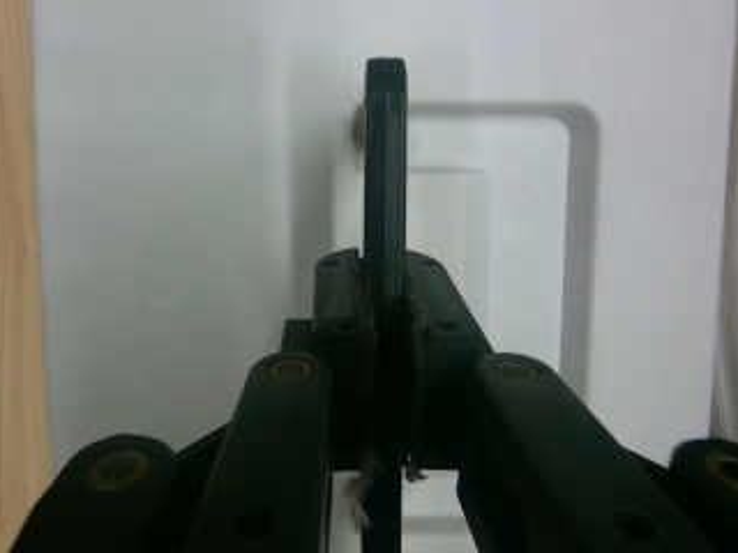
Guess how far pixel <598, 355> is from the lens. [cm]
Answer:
About 14.0 centimetres.
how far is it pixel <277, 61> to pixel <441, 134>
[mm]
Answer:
About 46 millimetres.
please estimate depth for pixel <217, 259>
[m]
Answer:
About 0.109 metres.
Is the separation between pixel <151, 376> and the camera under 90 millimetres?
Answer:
Nope.
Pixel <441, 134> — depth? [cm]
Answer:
About 13.1 centimetres.
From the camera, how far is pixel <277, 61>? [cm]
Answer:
About 12.3 centimetres.
